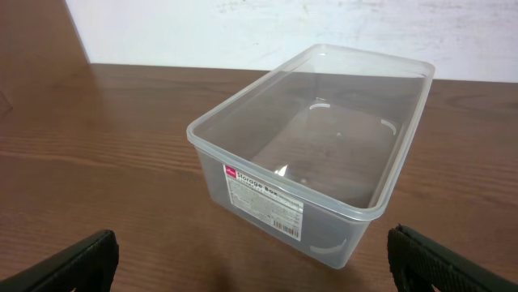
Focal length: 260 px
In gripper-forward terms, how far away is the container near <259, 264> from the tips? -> 10.5 cm in the pointing direction.
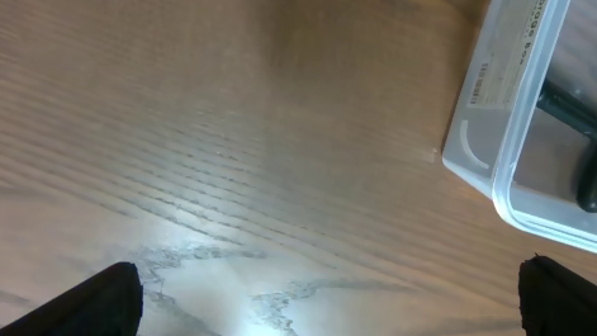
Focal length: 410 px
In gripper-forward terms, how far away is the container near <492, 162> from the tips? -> 9.8 cm in the pointing direction.
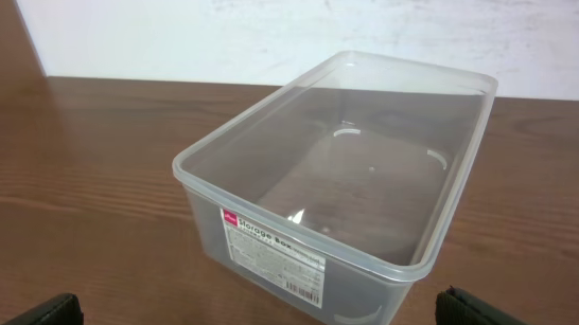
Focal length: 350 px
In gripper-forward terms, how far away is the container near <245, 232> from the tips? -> 12.1 cm in the pointing direction.
